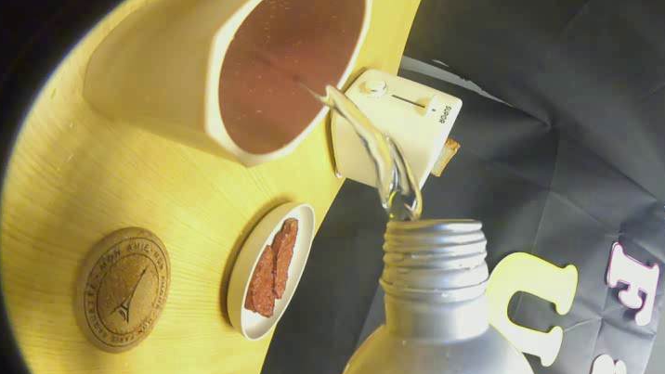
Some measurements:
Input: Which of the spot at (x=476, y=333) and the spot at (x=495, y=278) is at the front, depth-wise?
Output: the spot at (x=476, y=333)
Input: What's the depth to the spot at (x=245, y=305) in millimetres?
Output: 308 millimeters
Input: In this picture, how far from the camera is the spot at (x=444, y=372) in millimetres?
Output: 57 millimeters
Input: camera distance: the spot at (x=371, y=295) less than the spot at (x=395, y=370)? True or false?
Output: false
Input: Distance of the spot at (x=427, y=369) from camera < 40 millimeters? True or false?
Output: false
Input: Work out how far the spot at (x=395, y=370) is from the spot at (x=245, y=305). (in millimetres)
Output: 285 millimeters
